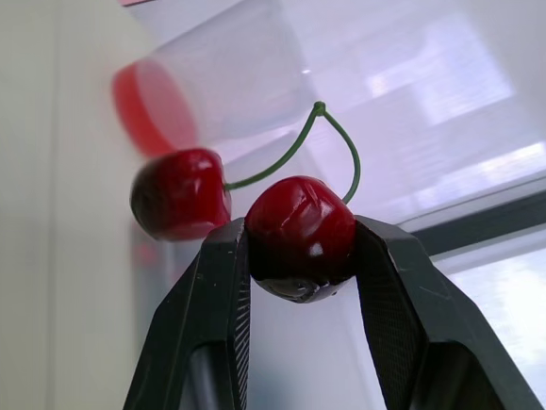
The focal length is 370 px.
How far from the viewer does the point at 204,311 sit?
62mm

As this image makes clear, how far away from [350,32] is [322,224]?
0.773 metres

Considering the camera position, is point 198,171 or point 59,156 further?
point 59,156

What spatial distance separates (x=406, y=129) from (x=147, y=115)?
17.69 inches

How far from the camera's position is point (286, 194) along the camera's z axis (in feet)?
0.293

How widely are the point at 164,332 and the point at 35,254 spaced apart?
0.312m

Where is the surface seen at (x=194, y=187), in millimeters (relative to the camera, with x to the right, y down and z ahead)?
(-21, -5, 100)

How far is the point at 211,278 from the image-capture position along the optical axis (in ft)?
0.224

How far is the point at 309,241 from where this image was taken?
0.282 feet

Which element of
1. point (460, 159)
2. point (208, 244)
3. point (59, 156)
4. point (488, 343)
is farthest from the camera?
point (460, 159)

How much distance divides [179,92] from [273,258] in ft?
1.455

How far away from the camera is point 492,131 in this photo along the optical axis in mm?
629

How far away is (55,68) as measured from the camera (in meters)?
0.416

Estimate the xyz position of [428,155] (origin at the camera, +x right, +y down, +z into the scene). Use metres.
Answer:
(0.273, -0.086, 0.649)

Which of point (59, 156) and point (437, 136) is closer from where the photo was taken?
point (59, 156)

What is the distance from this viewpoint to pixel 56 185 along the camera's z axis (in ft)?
1.178

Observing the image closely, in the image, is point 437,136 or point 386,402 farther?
point 437,136

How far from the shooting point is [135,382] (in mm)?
56

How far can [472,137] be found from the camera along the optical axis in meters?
0.636

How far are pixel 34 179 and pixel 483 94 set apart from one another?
2.271 ft

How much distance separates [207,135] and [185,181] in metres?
0.432

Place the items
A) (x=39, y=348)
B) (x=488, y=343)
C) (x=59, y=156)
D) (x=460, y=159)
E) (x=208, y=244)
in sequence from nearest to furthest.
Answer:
1. (x=488, y=343)
2. (x=208, y=244)
3. (x=39, y=348)
4. (x=59, y=156)
5. (x=460, y=159)

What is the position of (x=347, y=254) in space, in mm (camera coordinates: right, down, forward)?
(18, 12, 90)
